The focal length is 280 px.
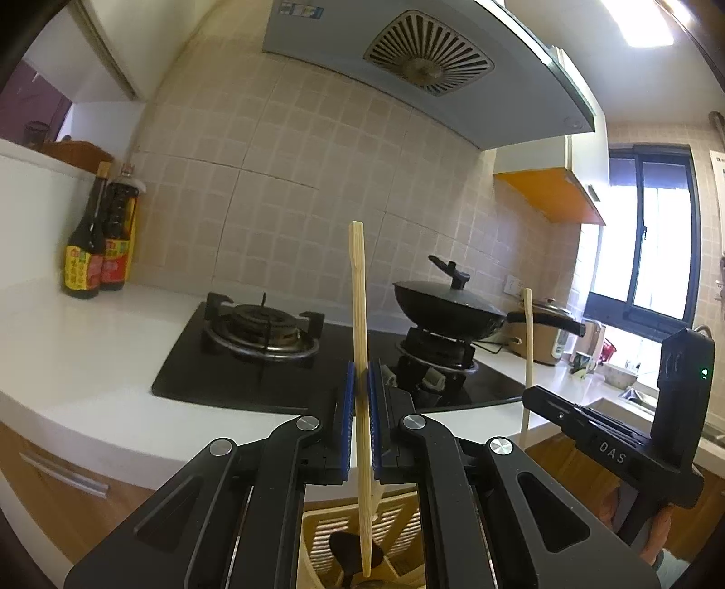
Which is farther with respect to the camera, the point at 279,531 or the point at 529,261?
the point at 529,261

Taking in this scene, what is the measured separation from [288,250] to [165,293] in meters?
0.358

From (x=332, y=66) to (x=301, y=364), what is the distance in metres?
0.843

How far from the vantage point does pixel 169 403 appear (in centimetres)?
22.1

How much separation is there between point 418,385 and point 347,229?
1.688 ft

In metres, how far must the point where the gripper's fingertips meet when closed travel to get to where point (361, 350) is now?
0.011

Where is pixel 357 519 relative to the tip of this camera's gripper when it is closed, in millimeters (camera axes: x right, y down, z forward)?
(-3, 110, 12)

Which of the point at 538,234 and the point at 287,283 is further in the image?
the point at 538,234

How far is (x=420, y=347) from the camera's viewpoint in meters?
0.637

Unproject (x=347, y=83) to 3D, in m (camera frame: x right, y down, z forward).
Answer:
(-0.046, -0.684, 0.682)

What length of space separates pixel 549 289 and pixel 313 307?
1163mm

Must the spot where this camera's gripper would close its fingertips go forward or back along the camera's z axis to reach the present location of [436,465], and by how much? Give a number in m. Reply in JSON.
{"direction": "back", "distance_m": 0.073}

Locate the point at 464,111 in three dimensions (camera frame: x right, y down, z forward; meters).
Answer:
(0.342, -0.633, 0.733)

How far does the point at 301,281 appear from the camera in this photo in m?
0.780

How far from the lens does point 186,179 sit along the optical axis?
0.585 meters

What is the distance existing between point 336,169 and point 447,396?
661 mm

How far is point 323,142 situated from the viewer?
2.329 feet

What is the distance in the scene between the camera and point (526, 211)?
1.103 meters

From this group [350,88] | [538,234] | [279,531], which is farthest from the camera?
[538,234]

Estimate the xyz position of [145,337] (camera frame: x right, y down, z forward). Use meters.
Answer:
(-0.332, 0.057, 0.330)

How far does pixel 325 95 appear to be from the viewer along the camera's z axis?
0.671 metres

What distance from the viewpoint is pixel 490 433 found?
33.8 cm

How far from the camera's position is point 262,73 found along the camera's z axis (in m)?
0.576

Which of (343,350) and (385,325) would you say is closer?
(343,350)

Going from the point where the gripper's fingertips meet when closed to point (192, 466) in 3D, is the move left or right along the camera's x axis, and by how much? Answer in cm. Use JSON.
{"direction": "left", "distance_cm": 4.3}

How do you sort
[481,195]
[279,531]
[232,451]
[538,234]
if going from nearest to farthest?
[279,531]
[232,451]
[481,195]
[538,234]

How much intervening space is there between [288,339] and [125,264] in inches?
18.65
